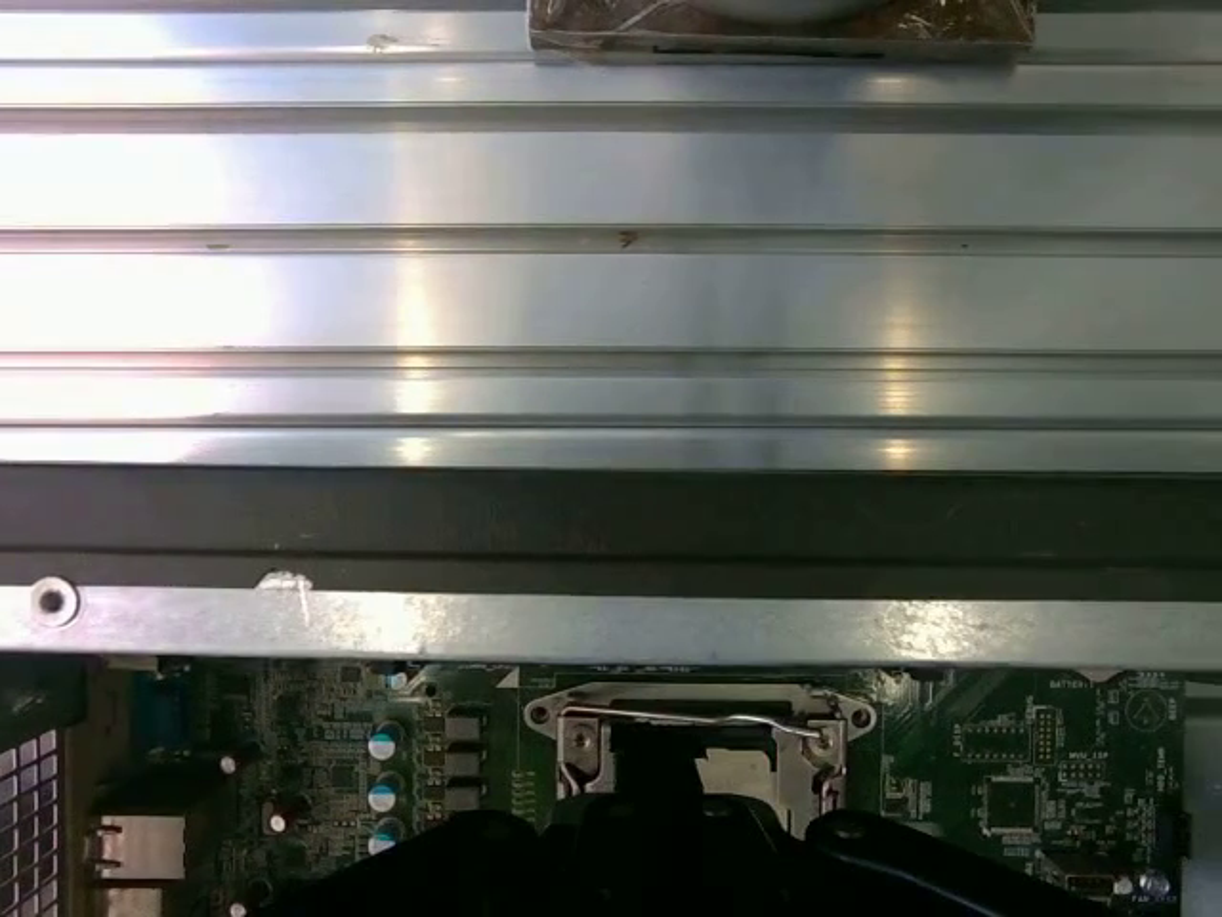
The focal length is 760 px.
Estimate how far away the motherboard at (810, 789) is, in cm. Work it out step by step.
Actual span ≈ 28.6 cm
Endpoints: (222, 789), (1179, 789)
Span in pixels = 1179 − 222 = 957 px
Depth = focal length × actual span / span in pixels = 760 × 28.6 / 957 = 22.7 cm
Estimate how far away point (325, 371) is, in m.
0.254
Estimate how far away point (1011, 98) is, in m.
0.248
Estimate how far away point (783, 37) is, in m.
0.241
